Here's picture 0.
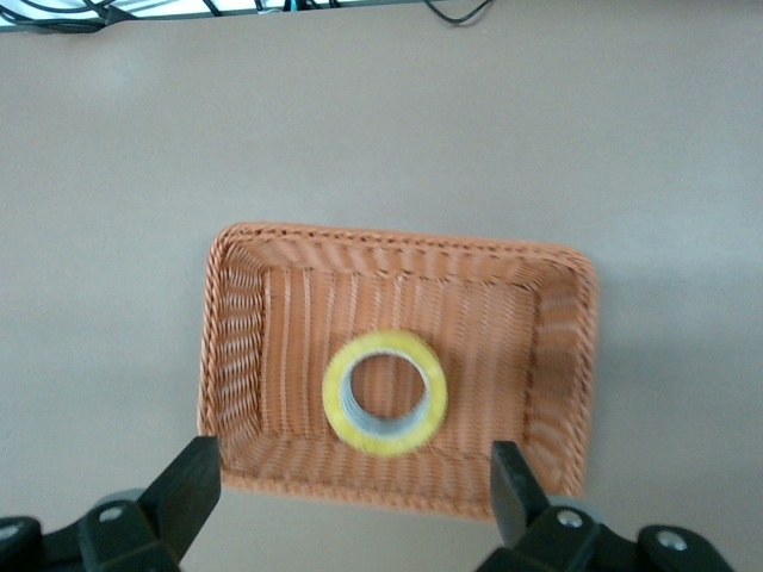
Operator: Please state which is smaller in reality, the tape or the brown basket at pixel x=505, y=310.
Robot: The tape.
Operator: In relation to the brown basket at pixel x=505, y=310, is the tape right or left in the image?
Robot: Left.
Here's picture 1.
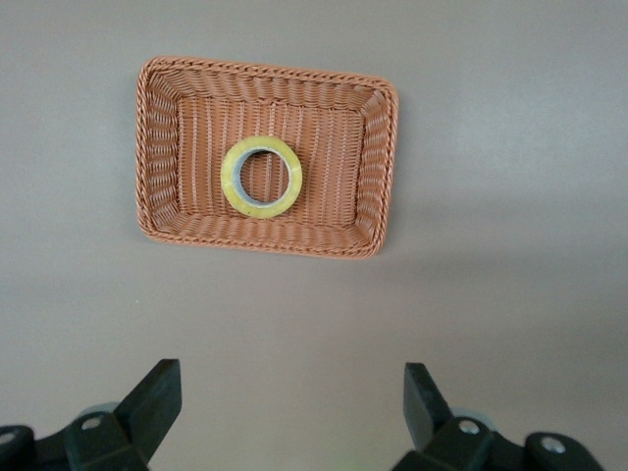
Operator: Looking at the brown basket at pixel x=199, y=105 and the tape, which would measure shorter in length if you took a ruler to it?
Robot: The tape.
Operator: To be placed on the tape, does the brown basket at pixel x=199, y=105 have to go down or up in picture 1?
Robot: Down.
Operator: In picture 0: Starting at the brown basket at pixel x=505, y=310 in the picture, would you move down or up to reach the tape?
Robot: Down.
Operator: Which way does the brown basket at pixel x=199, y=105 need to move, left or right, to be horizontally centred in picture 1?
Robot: Right.
